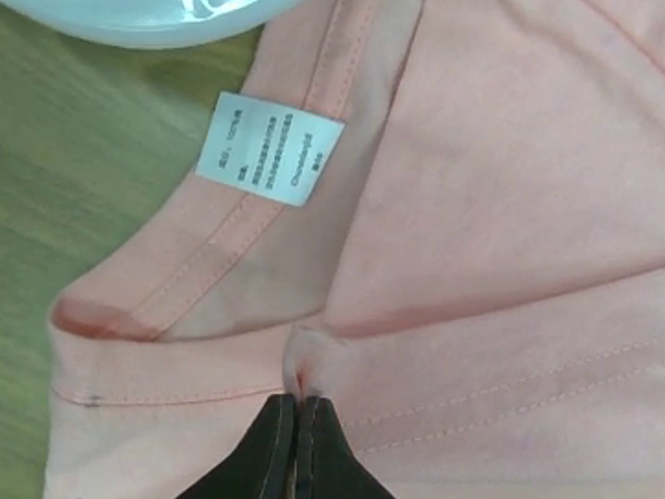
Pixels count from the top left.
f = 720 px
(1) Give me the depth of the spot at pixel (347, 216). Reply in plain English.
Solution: Roughly 8.3in.
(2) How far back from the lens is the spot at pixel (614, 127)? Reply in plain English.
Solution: 8.1in.
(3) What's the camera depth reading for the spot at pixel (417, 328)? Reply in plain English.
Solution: It's about 8.3in away.
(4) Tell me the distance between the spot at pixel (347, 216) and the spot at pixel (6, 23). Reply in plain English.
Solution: About 4.3in apart.
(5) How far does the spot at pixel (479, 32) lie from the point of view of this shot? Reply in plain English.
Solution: Somewhere near 8.0in.
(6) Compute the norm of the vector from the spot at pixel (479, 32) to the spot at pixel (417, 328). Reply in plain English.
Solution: Approximately 3.3in.
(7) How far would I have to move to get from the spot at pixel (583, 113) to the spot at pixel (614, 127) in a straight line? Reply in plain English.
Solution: That's roughly 0.4in.
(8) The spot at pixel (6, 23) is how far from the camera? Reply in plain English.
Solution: Around 8.1in.
